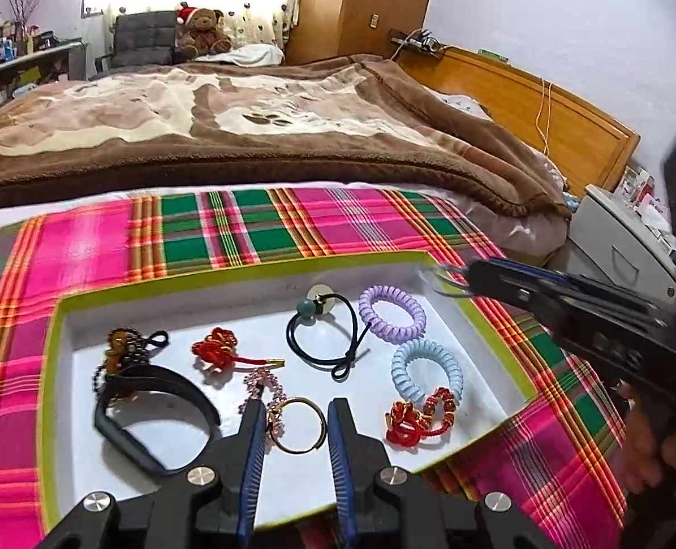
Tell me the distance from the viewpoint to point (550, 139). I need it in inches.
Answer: About 44.3 inches
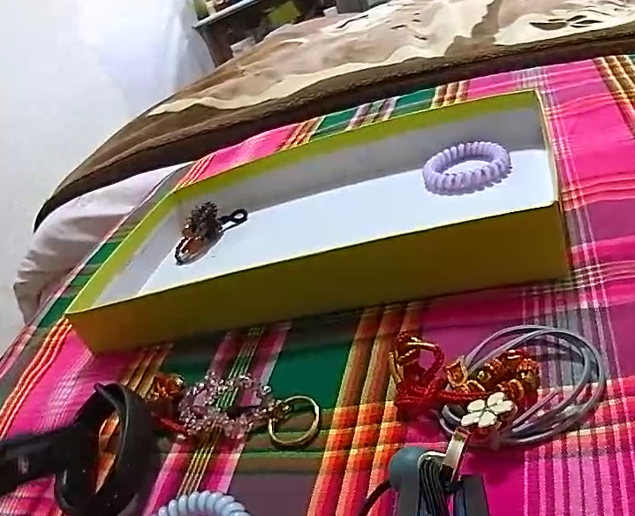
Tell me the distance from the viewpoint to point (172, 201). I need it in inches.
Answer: About 16.4 inches
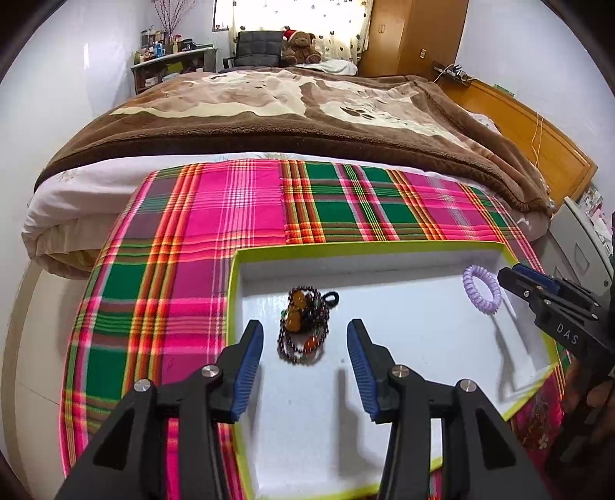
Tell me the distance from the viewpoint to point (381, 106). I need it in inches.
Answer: About 32.9 inches
